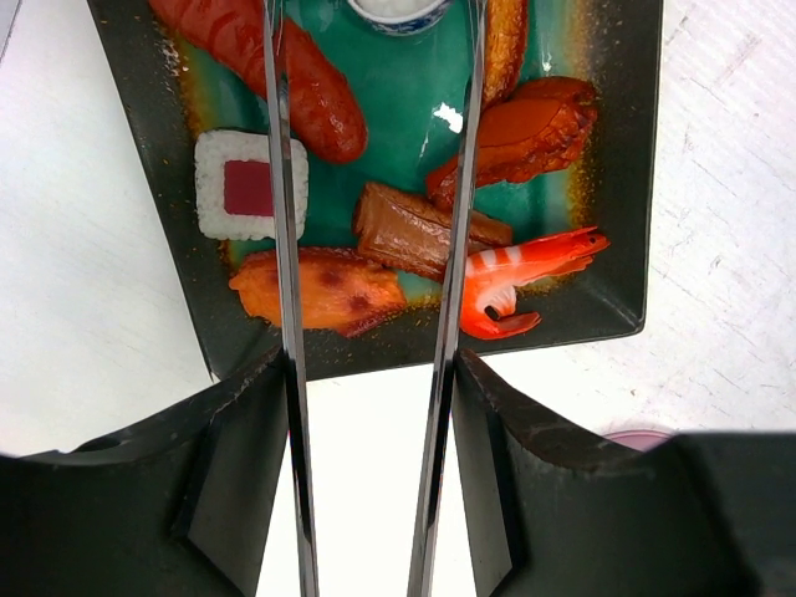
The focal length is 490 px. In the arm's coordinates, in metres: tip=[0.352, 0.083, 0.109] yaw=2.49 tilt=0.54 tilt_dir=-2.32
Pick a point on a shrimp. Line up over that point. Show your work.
Shrimp: at (499, 270)
Spot straight below the gripper: (369, 286)
Offset right in the picture ≈ 0.054 m
Offset up in the picture ≈ 0.010 m
Picture right, in the arm's axes = (cos(yaw), sin(yaw)) = (cos(2.49), sin(2.49)) = (-0.795, 0.606)
Picture up, in the arm's axes = (-sin(yaw), cos(yaw)) = (-0.606, -0.795)
Move = offset right × picture right + offset up × picture up = 0.054 × (-0.795, 0.606) + 0.010 × (-0.606, -0.795) = (-0.049, 0.025) m
Target = tip + move = (0.352, 0.083) + (-0.049, 0.025) = (0.303, 0.108) m
Length of the move = √((-0.049)² + 0.025²) = 0.055 m
Lined up before the move (within 0.02 m)? 0.055 ≥ 0.02, so no
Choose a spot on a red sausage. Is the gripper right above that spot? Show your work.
Red sausage: at (225, 27)
Spot straight below the gripper: (369, 286)
Offset right in the picture ≈ -0.048 m
Offset up in the picture ≈ 0.099 m
Picture right, in the arm's axes = (cos(yaw), sin(yaw)) = (cos(2.49), sin(2.49)) = (-0.795, 0.606)
Picture up, in the arm's axes = (-sin(yaw), cos(yaw)) = (-0.606, -0.795)
Move = offset right × picture right + offset up × picture up = -0.048 × (-0.795, 0.606) + 0.099 × (-0.606, -0.795) = (-0.022, -0.108) m
Target = tip + move = (0.352, 0.083) + (-0.022, -0.108) = (0.330, -0.025) m
Length of the move = √((-0.022)² + (-0.108)²) = 0.110 m
Lined up (within 0.02 m)? 0.110 ≥ 0.02, so no
